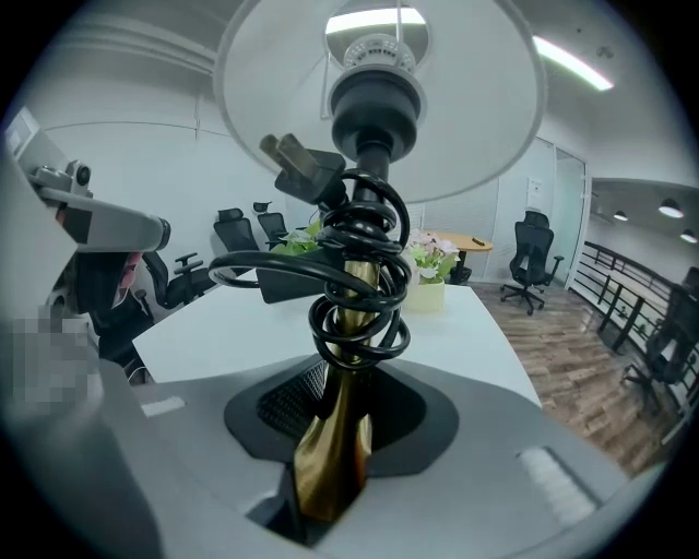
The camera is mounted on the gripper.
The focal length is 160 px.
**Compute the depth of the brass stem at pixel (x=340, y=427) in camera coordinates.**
7.9 cm

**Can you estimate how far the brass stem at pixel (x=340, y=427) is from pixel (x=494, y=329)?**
42.7 cm

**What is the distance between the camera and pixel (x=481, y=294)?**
181.4 cm

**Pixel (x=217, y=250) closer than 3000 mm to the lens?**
Yes

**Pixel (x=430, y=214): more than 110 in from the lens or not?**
No

